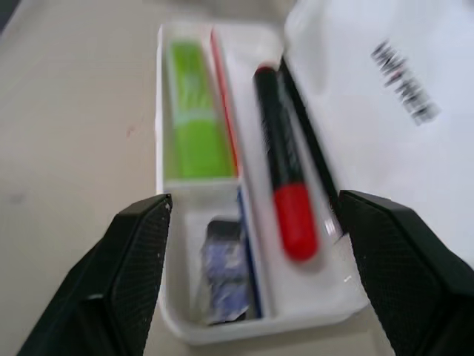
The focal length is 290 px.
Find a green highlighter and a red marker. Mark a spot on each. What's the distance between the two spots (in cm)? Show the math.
Green highlighter: pixel (201, 144), depth ≈ 15.7 cm
Red marker: pixel (292, 202), depth ≈ 14.6 cm
Difference across the image ≈ 5.5 cm
Depth difference = 15.7 - 14.6 = 1.1 cm
Total distance = sqrt(difference across the image^2 + depth difference^2) = sqrt(5.5^2 + 1.1^2) = 5.6 cm
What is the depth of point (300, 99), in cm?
18.8
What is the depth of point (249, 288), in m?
0.123
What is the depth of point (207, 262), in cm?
12.9
